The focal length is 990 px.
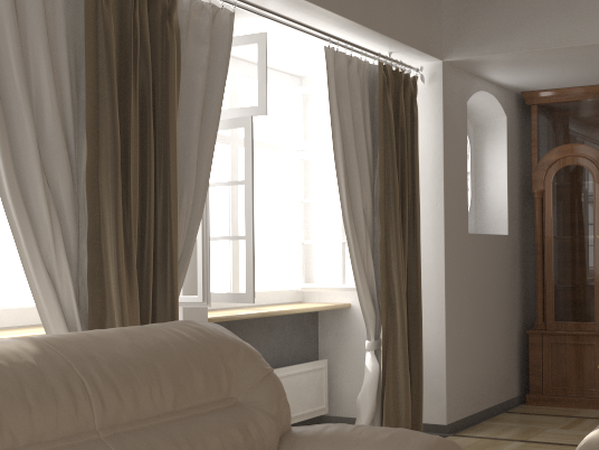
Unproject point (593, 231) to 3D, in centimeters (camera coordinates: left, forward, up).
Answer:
(-211, 704, -4)

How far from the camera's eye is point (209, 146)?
4262 millimetres

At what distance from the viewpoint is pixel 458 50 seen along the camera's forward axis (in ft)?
19.9

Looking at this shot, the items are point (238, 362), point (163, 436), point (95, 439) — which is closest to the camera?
point (95, 439)

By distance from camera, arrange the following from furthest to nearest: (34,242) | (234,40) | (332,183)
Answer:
(332,183) → (234,40) → (34,242)

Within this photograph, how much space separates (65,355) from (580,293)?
524 centimetres

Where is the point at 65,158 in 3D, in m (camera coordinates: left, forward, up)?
(0.82, 3.50, 0.23)

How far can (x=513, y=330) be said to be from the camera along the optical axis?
7.19 metres

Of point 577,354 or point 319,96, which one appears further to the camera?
point 577,354

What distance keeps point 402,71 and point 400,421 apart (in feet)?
6.70

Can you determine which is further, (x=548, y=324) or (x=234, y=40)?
(x=548, y=324)

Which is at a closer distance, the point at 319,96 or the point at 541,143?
the point at 319,96

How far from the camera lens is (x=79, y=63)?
3622 mm

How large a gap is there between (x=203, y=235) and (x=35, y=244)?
1.24m

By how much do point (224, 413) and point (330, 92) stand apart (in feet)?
8.74

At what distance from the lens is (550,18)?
19.0ft

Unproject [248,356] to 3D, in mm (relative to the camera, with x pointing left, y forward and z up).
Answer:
(162, 3148, -418)

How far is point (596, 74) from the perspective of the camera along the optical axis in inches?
260

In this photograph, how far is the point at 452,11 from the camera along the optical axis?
6.10m

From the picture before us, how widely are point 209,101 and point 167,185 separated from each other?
596 millimetres

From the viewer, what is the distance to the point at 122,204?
12.0 feet

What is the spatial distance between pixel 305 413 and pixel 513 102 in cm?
284

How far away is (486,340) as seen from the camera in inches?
264
